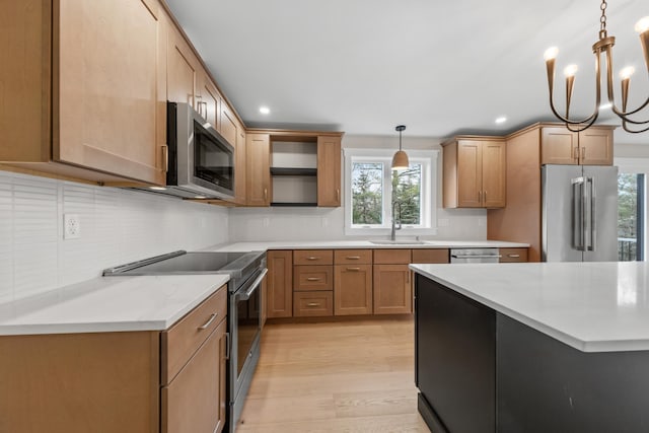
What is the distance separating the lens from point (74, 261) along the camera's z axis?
117 cm

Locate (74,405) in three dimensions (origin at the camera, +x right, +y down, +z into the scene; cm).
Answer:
(-74, 56, 77)

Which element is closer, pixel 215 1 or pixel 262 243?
pixel 215 1

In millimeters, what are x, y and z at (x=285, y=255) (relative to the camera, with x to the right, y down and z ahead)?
(-424, 418, 2852)

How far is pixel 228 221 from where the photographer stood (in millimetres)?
3414

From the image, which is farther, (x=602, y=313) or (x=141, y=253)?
(x=141, y=253)

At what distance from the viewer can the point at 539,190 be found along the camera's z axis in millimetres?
2887

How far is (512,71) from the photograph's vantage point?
2074 millimetres

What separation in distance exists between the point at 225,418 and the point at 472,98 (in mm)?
3165

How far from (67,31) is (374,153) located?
322 centimetres

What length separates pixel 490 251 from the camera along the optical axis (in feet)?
9.97

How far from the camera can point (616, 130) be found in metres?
3.39

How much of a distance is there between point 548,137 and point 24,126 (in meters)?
4.01

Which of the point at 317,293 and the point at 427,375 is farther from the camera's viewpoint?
the point at 317,293

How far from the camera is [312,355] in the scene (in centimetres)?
227

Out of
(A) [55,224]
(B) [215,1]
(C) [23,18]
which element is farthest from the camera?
(B) [215,1]

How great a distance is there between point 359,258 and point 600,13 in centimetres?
246

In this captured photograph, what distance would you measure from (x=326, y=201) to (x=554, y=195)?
2488 millimetres

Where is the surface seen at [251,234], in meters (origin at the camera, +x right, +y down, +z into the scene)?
(-0.95, 0.24, 3.45)

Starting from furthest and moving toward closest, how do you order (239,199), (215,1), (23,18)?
(239,199) > (215,1) > (23,18)

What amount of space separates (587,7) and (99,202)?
279cm

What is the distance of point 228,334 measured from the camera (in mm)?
1369

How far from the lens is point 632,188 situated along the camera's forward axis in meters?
3.84
